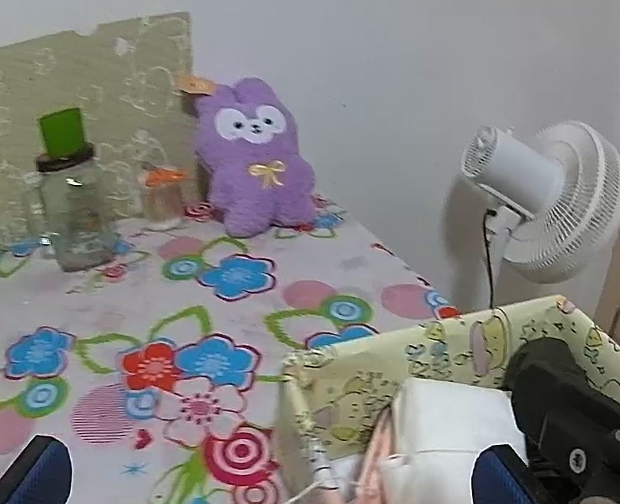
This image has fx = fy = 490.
Q: Find the depth of the table at x=123, y=383.
a: 7.6 inches b: 14.2 inches c: 26.7 inches d: 50.1 inches
A: b
Q: Find the depth of the green lid at x=62, y=133.
a: 33.3 inches b: 18.7 inches
A: b
Q: Find the depth of the white fan at x=555, y=201.
a: 14.7 inches b: 28.0 inches
A: b
Q: Find the depth of pixel x=319, y=476.
a: 6.9 inches b: 3.5 inches c: 4.9 inches d: 2.4 inches
A: a
Q: Find the depth of the purple plush rabbit at x=256, y=154.
a: 42.2 inches b: 23.0 inches
A: b
Q: Find the depth of the white soft pack at x=453, y=438.
a: 8.2 inches b: 4.4 inches c: 15.5 inches
A: a
Q: The small orange-topped jar at x=162, y=198 and pixel x=75, y=469: which one is nearer to the camera?
a: the small orange-topped jar at x=162, y=198 b: pixel x=75, y=469
A: b
Q: The white soft pack at x=453, y=438 and the white fan at x=555, y=201: distance?
a: 47.9 inches b: 24.6 inches
A: b
